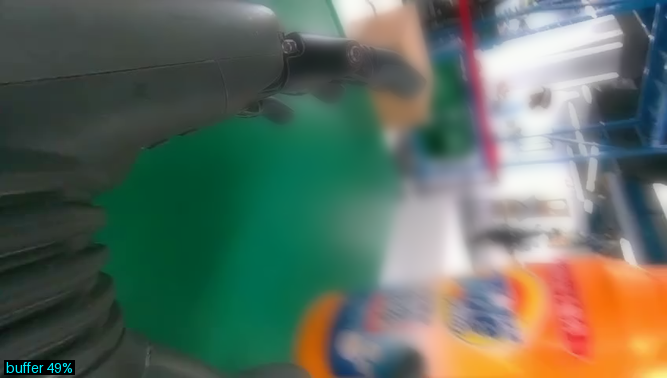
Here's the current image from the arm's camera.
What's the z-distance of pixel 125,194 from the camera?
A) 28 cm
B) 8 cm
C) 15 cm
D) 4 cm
A) 28 cm
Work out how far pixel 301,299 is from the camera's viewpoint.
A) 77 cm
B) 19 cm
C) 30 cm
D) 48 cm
D) 48 cm
